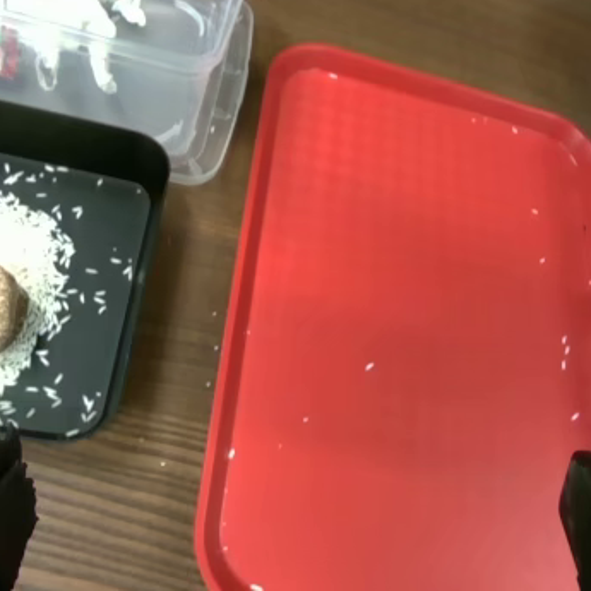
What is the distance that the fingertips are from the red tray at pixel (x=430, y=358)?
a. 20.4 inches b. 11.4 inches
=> b.
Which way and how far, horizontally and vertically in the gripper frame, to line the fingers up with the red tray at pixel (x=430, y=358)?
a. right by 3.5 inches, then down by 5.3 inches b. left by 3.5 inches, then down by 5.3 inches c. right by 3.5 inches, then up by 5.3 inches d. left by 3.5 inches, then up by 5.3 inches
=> a.
